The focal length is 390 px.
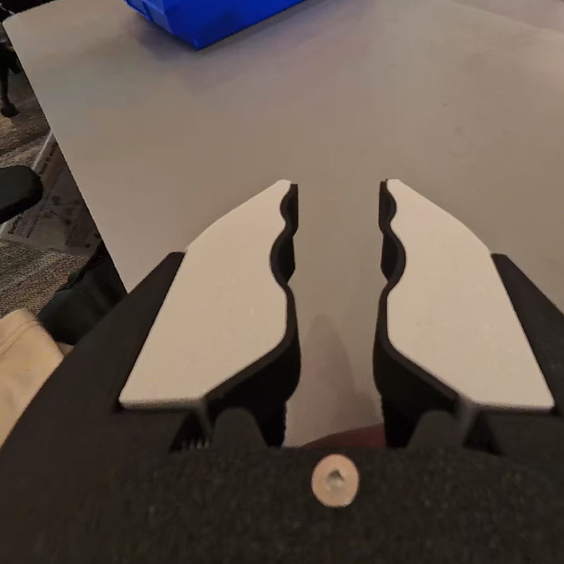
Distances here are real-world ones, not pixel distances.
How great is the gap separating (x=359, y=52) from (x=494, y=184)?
0.700 ft

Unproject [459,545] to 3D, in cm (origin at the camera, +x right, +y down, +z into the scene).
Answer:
(2.1, 2.9, 4.7)

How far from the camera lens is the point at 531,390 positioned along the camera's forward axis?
2.46 inches

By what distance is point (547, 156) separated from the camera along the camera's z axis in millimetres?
226

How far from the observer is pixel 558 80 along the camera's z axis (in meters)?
0.257

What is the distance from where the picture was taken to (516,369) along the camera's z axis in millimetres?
65

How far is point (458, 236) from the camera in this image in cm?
9.2

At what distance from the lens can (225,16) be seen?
0.398 meters

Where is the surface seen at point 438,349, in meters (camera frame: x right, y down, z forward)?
(0.029, 0.012, 0.070)

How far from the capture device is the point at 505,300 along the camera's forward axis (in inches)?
3.01

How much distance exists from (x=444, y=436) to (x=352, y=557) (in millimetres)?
21

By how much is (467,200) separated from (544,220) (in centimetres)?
4.6

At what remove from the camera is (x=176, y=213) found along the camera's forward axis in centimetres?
28.5

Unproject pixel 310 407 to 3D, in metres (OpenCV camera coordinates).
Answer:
(0.016, 0.056, 0.194)

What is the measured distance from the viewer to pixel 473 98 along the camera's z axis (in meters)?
0.272
